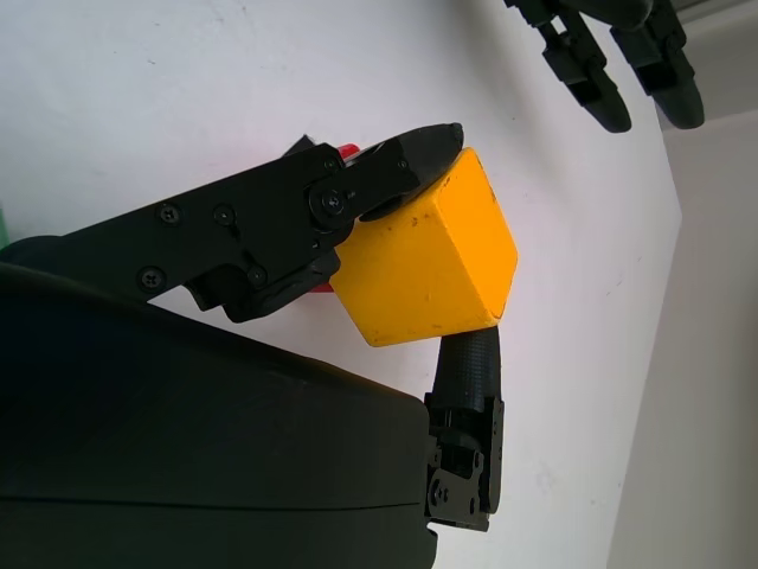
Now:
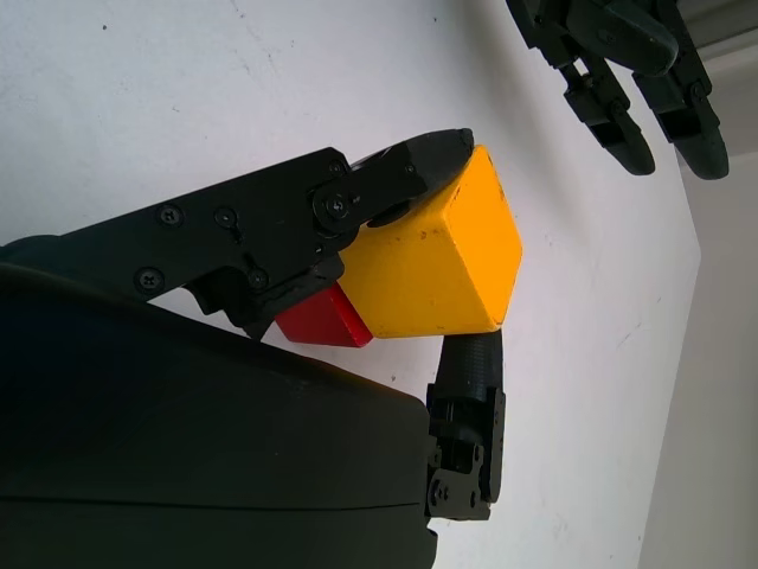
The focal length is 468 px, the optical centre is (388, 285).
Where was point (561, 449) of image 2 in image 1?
[545, 402]
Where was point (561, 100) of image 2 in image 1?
[541, 59]
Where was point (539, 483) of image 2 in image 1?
[524, 433]
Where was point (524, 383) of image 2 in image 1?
[508, 340]
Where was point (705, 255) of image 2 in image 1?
[685, 215]
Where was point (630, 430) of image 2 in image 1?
[611, 384]
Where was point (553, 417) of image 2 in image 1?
[537, 372]
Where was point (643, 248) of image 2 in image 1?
[624, 208]
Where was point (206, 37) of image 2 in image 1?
out of view
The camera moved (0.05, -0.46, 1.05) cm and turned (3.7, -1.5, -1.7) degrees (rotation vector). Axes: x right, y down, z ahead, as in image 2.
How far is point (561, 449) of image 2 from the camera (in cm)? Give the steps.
Match in image 1: (545, 402)
Lens distortion: small
Without the rotation = (545, 402) rotated by (-3.7, 1.5, 1.7) degrees = (558, 441)
Parallax in y = 441 − 449 = -8 px, too small to triangulate
Depth by eye ≈ 41.7 cm
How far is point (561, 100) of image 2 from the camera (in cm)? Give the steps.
Match in image 1: (541, 59)
Lens distortion: small
Without the rotation = (541, 59) rotated by (-3.7, 1.5, 1.7) degrees = (556, 98)
Parallax in x = 556 − 561 = -5 px, too small to triangulate
Depth by eye ≈ 42.9 cm
